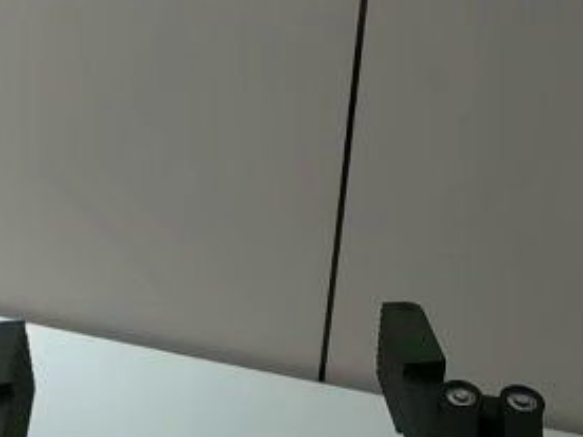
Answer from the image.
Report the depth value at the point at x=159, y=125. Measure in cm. 54.0cm.
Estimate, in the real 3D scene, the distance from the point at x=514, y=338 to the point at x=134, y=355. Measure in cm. 25.9cm.
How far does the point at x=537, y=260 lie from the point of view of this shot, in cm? 54.3cm.
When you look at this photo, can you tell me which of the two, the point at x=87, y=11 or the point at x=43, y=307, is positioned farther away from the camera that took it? The point at x=43, y=307.
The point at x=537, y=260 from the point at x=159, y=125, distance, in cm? 25.2cm.
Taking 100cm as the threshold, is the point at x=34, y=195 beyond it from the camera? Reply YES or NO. NO.
